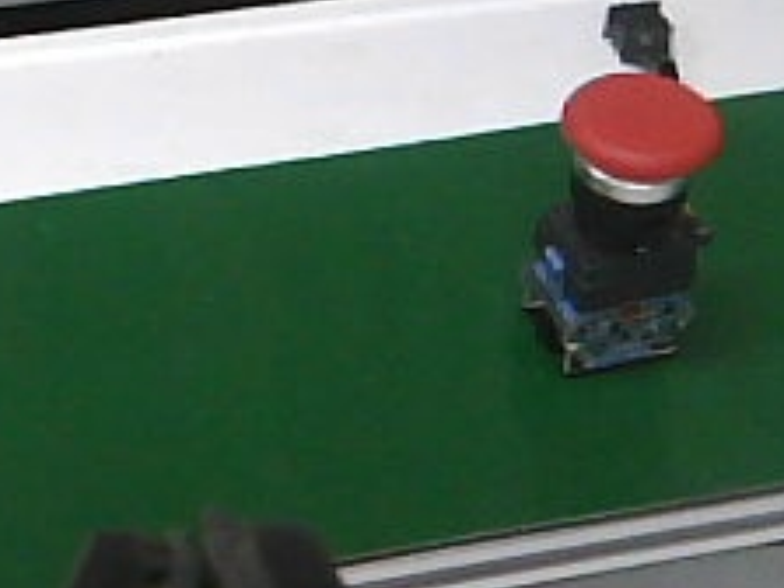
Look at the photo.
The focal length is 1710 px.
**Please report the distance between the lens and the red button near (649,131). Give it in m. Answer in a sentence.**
In camera coordinates, the red button near (649,131) has a depth of 0.409m.

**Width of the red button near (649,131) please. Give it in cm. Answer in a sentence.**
The width across the red button near (649,131) works out to 3.7cm.

